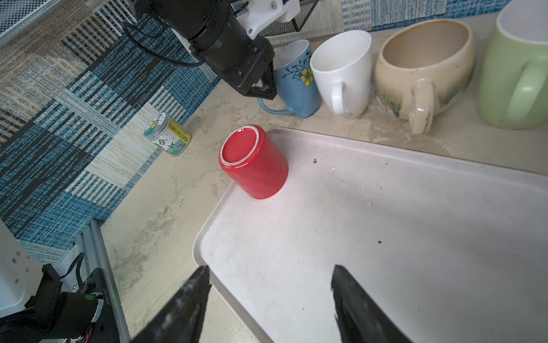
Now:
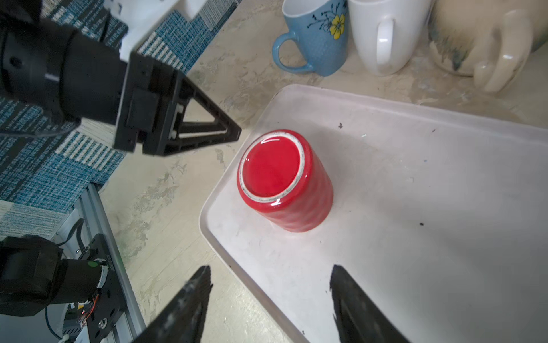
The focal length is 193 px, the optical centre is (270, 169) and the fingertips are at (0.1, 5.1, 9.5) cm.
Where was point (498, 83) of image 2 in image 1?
[419, 128]
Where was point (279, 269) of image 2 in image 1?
[263, 290]
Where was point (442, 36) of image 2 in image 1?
[381, 93]
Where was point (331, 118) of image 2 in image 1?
[308, 155]
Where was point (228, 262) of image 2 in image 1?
[217, 287]
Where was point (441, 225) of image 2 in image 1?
[394, 242]
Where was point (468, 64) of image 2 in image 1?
[404, 113]
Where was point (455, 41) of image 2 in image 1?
[390, 96]
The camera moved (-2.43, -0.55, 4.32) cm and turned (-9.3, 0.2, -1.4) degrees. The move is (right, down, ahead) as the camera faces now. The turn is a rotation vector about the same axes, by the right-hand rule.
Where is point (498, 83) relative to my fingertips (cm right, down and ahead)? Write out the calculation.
In image 1: (419, 128)
Lens distortion: small
With the camera's turn undone = (419, 128) rotated by (9.3, -0.2, 1.4) degrees = (426, 98)
Parallax in x = 426 - 498 = -72 px
Pixels from centre = 426 - 270 = 156 px
Depth = (focal length * move right - pixels from centre * move ahead) / parallax = (193 * (-2.43) - 156 * 4.32) / (-72) = (-468.99 - 673.92) / (-72) = -1142.91 / (-72) = 15.9 cm
Right of the camera ~ 18.9 cm
Down from the camera ~ -6.6 cm
From the fingertips = (right, down, depth) - fingertips = (18.9, -6.6, 15.9) - (0.1, 5.1, 9.5) = (18.8, -11.7, 6.4) cm
Would the fingertips close on that exact spot? no
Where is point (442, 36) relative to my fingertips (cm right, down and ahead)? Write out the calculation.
In image 1: (381, 93)
Lens distortion: small
With the camera's turn undone = (381, 93) rotated by (9.3, -0.2, 1.4) degrees = (391, 57)
Parallax in x = 391 - 442 = -51 px
Pixels from centre = 391 - 270 = 121 px
Depth = (focal length * move right - pixels from centre * move ahead) / parallax = (193 * (-2.43) - 121 * 4.32) / (-51) = (-468.99 - 522.72) / (-51) = -991.71 / (-51) = 19.4 cm
Right of the camera ~ 17.4 cm
Down from the camera ~ -12.5 cm
From the fingertips = (right, down, depth) - fingertips = (17.4, -12.5, 19.4) - (0.1, 5.1, 9.5) = (17.3, -17.6, 9.9) cm
Would the fingertips close on that exact spot? no
